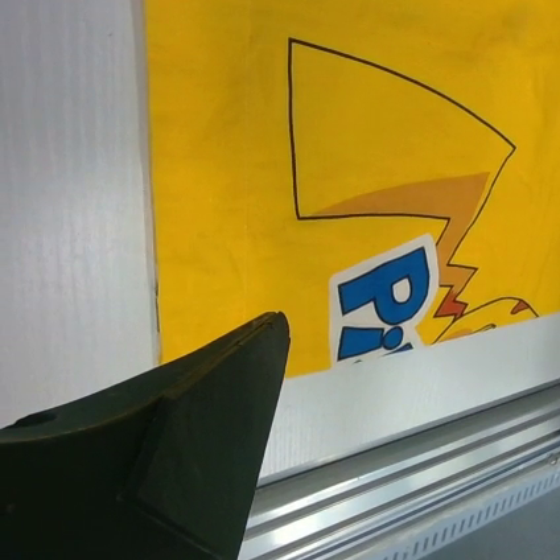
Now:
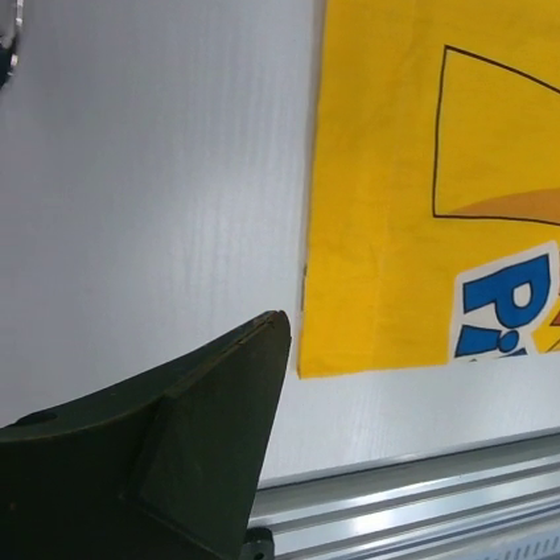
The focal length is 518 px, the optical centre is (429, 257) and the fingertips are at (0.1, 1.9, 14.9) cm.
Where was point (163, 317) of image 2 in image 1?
out of view
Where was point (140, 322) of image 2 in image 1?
out of view
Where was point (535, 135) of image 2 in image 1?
[397, 128]
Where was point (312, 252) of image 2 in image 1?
[162, 268]
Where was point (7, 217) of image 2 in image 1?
out of view
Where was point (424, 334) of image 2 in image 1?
[302, 341]
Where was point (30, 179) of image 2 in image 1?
out of view
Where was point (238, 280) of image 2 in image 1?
[75, 307]
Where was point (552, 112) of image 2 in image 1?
[413, 104]
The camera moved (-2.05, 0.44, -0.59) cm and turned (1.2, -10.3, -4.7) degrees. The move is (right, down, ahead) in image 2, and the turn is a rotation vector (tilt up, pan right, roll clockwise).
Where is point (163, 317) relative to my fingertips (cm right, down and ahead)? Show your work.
Match in image 1: out of view, so can't triangulate
Depth: about 25.4 cm
Right of the camera: about -13.2 cm
Down from the camera: about 3.0 cm
From the fingertips = (right, down, depth) - fingertips = (-13.2, 3.0, 25.4) - (0.1, 1.9, 14.9) = (-13.3, 1.1, 10.5) cm
Between the fingers? no
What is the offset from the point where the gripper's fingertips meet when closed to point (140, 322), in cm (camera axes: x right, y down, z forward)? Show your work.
Match in image 1: out of view, so can't triangulate
Depth: about 25.1 cm
Right of the camera: about -14.2 cm
Down from the camera: about 3.2 cm
From the fingertips = (right, down, depth) - fingertips = (-14.2, 3.2, 25.1) - (0.1, 1.9, 14.9) = (-14.3, 1.3, 10.2) cm
Between the fingers? no
